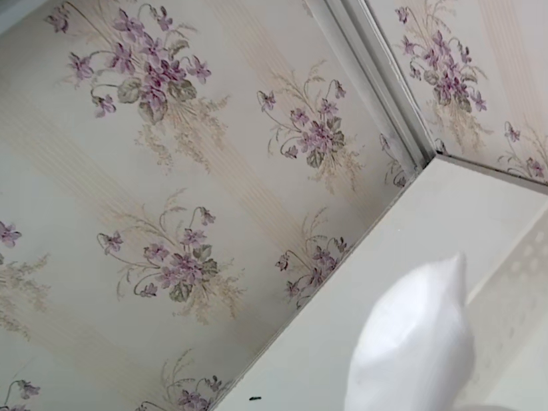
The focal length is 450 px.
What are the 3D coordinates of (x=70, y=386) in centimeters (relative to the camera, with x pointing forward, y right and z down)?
(54.4, -20.5, 17.7)

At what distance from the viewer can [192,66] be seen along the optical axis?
1.641 feet

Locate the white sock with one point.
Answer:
(409,346)

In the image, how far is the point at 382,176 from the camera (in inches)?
24.69

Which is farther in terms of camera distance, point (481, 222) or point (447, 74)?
point (447, 74)

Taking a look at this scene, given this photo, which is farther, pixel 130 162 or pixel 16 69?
pixel 130 162

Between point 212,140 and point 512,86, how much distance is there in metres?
0.33

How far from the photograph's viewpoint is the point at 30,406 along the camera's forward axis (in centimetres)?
53.5

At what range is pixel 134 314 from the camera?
550 millimetres

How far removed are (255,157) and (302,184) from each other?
7.3 centimetres

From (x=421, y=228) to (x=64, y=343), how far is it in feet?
1.30

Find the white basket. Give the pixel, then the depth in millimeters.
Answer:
[515, 264], 309 millimeters

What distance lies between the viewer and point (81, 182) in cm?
49.5

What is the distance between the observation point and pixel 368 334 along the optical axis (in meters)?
0.13

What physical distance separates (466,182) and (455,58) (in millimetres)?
139

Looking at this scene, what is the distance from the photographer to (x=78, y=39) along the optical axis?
1.505ft

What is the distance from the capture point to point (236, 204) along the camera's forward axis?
56.0cm

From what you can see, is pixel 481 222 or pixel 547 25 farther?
pixel 481 222

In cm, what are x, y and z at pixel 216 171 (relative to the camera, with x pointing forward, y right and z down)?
(54.1, -5.9, -3.7)
